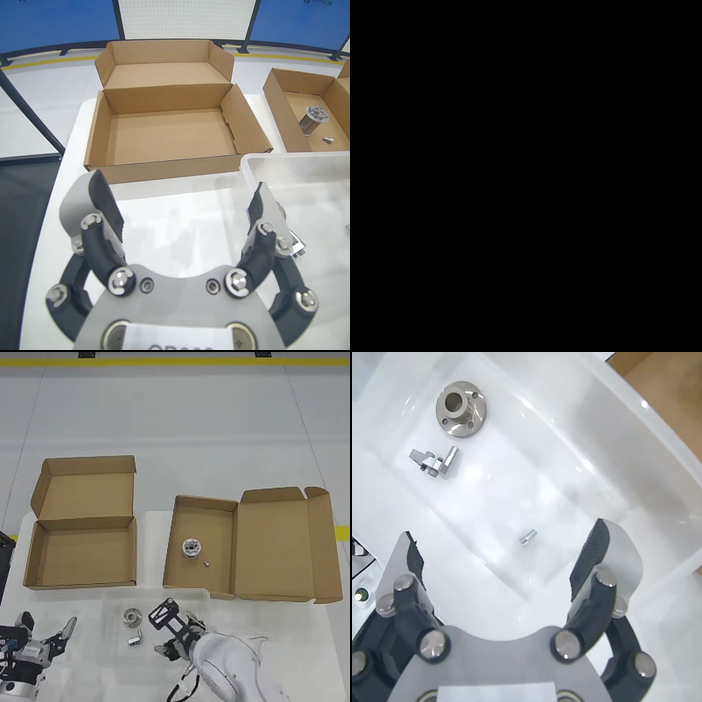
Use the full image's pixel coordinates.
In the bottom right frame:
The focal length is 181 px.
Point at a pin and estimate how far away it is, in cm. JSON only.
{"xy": [527, 536], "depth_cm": 21.8}
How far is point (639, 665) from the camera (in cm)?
6.0
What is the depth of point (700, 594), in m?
0.21
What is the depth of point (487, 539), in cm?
22.9
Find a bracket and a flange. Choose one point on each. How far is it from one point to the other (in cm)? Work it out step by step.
Bracket: at (434, 460), depth ≈ 20.0 cm
Flange: at (461, 409), depth ≈ 18.7 cm
Gap across the image ≈ 6.1 cm
Depth gap = 20.0 - 18.7 = 1.3 cm
Total distance = √(gap across the image² + depth gap²) = √(6.1² + 1.3²) = 6.2 cm
